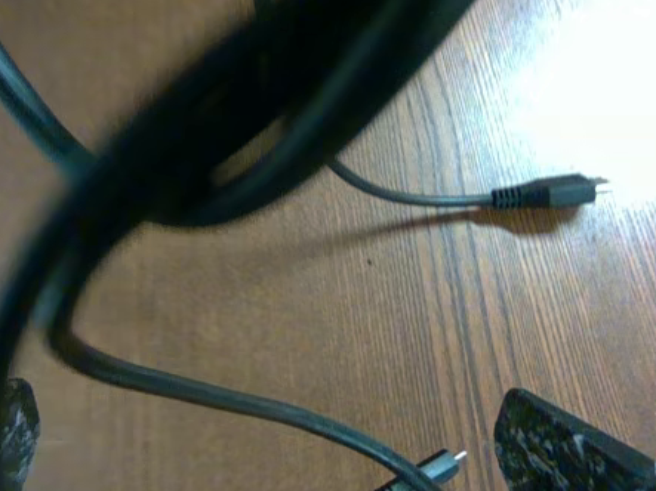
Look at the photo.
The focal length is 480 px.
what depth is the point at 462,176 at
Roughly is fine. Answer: 26 centimetres
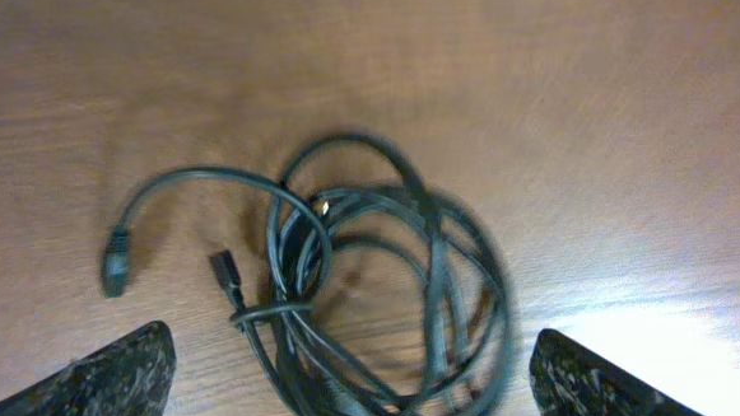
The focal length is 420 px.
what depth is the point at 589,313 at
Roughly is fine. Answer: 25 centimetres
